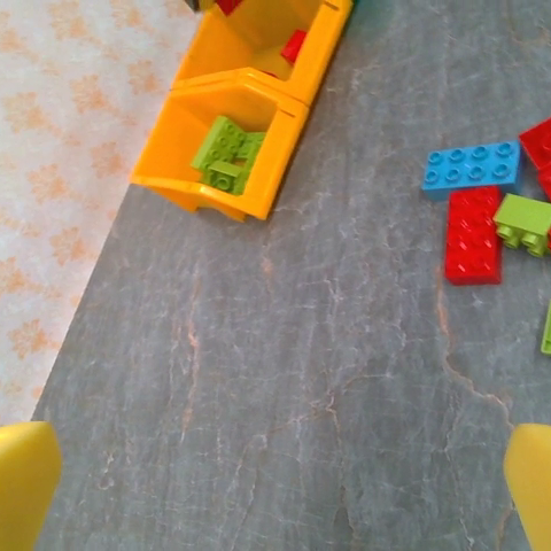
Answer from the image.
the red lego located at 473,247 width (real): 3 cm
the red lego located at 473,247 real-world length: 7 cm
